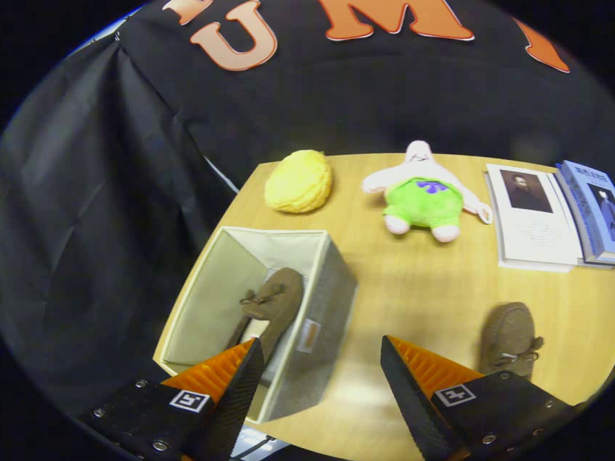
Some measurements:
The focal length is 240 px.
### So is the open storage box located at x=324, y=314 further from the camera than 20 inches, would you say?
no

### Find the real distance, not the image one, between the open storage box located at x=324, y=314 and the bench located at x=422, y=293.
7.3 inches

### How far are point x=232, y=374 and point x=128, y=162 from each other?
38.3 inches

### Give the depth of the bench located at x=422, y=293 relative to the camera.
13.4 inches

### Estimate depth: point x=232, y=374.
3.5 inches

